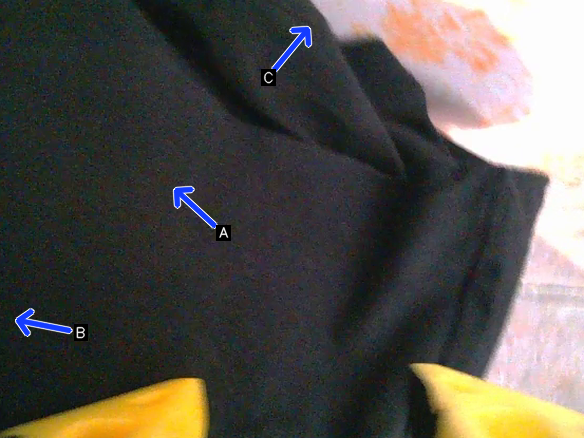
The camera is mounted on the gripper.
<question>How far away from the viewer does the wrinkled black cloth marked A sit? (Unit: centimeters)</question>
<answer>10.0 cm or so.</answer>
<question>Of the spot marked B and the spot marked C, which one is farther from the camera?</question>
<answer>That would be the spot marked C.</answer>
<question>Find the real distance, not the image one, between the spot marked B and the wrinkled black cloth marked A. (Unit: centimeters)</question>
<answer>4.2 cm or so.</answer>
